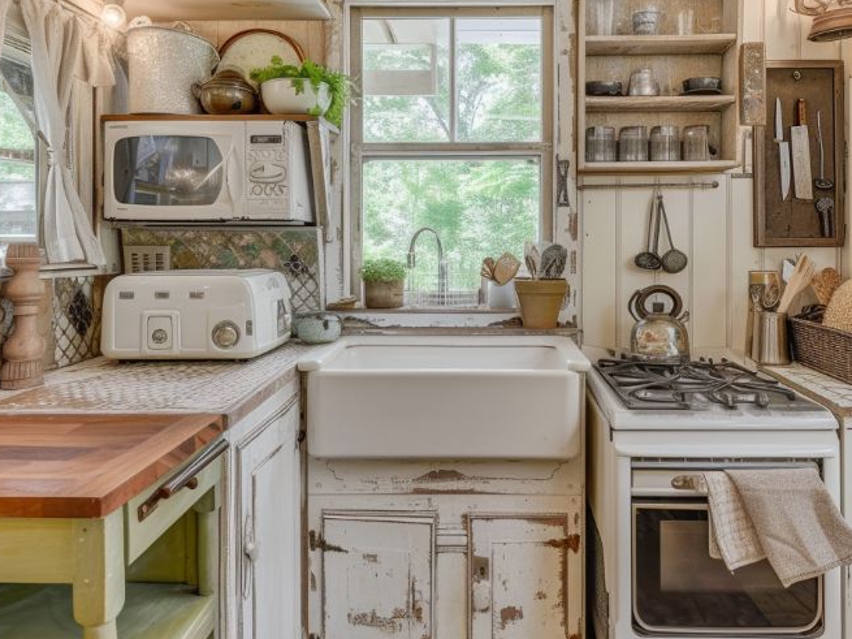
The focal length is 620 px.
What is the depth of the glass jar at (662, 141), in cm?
232.4
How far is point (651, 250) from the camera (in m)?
2.469
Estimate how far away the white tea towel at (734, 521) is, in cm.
156.3
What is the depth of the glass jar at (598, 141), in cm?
234.2
